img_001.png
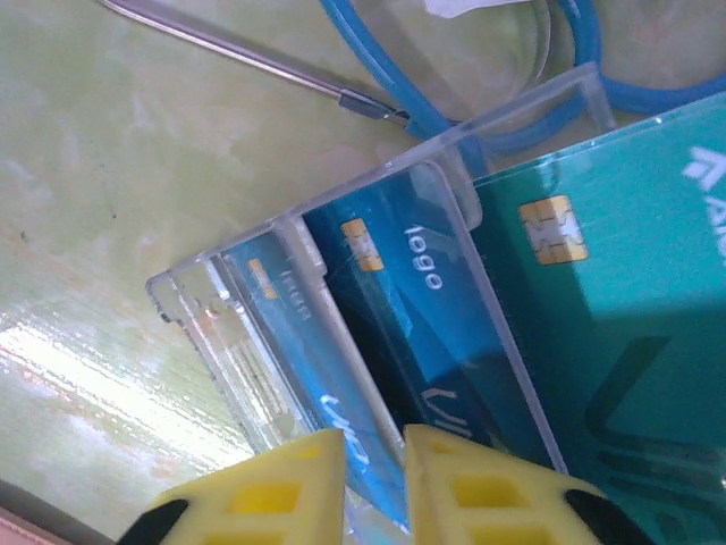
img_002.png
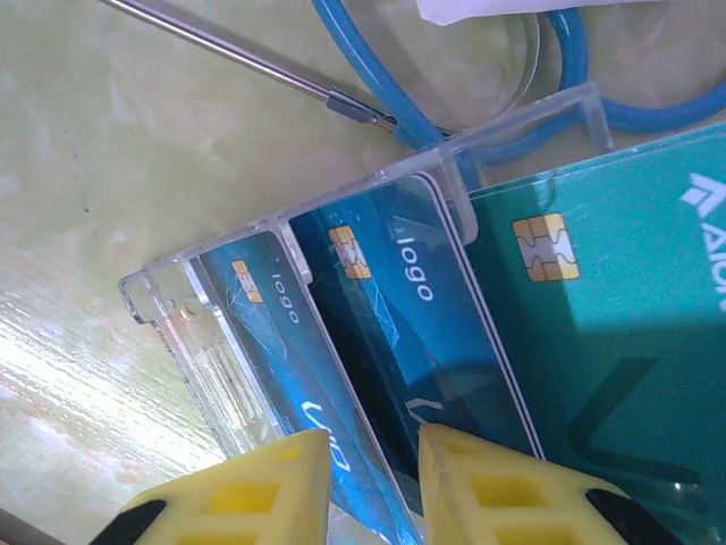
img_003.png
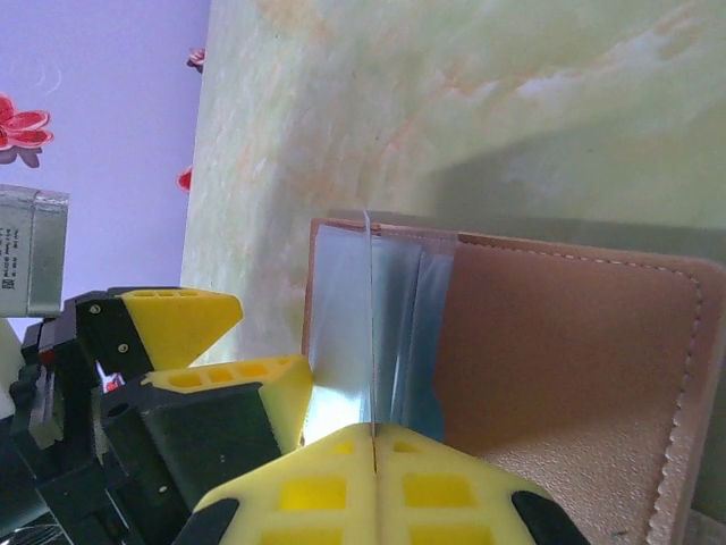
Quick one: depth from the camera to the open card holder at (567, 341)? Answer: 9.3 cm
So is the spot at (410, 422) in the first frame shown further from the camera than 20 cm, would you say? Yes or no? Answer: no
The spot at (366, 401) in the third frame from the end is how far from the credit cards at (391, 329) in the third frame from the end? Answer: 1.9 cm
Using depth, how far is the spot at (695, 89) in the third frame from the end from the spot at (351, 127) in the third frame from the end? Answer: 12.6 cm
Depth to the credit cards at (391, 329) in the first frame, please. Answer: 8.8 cm
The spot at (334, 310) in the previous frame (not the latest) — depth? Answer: 9.6 cm
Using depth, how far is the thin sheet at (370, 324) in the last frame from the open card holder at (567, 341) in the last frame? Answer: 7.5 cm
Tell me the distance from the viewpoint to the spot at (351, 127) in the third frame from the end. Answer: 15.3 cm
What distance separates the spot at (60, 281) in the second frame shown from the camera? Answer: 14.5 cm
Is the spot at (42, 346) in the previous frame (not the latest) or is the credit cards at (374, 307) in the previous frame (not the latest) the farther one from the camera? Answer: the spot at (42, 346) in the previous frame (not the latest)
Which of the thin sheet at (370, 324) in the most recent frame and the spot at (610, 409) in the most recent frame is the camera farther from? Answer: the thin sheet at (370, 324) in the most recent frame
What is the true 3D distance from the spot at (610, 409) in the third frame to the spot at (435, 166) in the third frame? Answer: 8.8 cm
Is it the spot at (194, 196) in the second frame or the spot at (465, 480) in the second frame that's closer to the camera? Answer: the spot at (465, 480) in the second frame
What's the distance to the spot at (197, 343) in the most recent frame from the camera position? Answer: 25.6 cm
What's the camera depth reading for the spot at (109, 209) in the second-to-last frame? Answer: 14.4 cm
